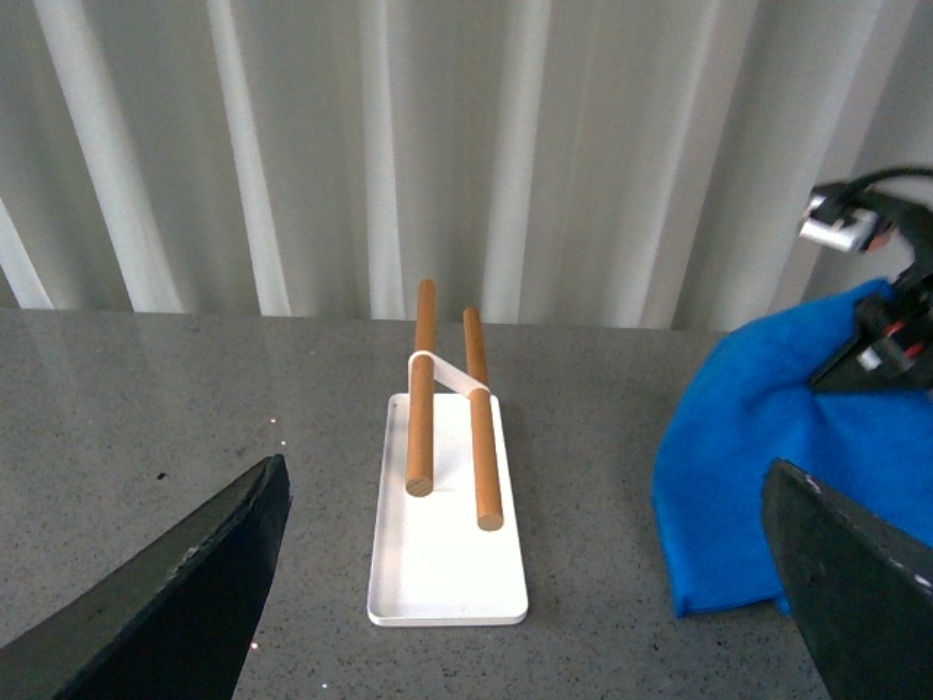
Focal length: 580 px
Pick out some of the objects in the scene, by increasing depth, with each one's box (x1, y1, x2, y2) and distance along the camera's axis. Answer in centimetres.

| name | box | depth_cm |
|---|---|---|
| brown wooden stick | [405, 280, 436, 496] | 29.8 |
| brown wooden stick | [464, 308, 504, 531] | 31.1 |
| white strap | [408, 350, 490, 397] | 40.5 |
| white tray | [367, 394, 528, 627] | 41.5 |
| white curtain | [0, 0, 933, 330] | 64.3 |

